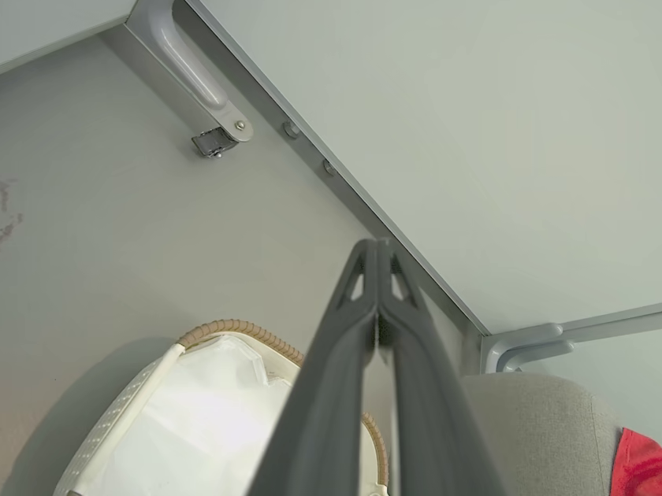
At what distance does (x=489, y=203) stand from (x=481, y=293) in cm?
24.6

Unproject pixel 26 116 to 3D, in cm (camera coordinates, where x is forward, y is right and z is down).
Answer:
(45.0, -34.5, -14.9)

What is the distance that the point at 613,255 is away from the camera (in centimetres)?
63.8

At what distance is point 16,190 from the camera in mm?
424

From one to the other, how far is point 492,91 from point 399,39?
0.494 feet

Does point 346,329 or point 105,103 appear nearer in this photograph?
point 346,329

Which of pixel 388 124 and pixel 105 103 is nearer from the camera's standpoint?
pixel 105 103

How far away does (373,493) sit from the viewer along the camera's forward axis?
44.0cm

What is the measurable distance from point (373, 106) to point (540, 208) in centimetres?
32.8

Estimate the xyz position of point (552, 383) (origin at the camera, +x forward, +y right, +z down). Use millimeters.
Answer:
(568, 342, 210)

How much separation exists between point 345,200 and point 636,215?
0.517 m

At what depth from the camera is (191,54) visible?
1.677 ft

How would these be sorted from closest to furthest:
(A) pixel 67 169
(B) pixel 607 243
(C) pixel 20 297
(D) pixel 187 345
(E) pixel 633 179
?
(D) pixel 187 345
(C) pixel 20 297
(A) pixel 67 169
(E) pixel 633 179
(B) pixel 607 243

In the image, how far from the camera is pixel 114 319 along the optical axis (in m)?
0.453

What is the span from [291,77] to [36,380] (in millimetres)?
508

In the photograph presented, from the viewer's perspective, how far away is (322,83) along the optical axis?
59.7 cm

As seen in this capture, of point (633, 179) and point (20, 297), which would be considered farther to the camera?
point (633, 179)

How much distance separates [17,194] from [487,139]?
60.3cm

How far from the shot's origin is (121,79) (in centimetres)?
54.1

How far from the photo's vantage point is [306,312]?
2.099 ft

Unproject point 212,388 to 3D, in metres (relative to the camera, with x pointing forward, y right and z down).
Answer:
(0.423, -0.123, 0.148)

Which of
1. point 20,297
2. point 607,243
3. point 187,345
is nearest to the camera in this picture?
point 187,345

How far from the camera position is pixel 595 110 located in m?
0.487
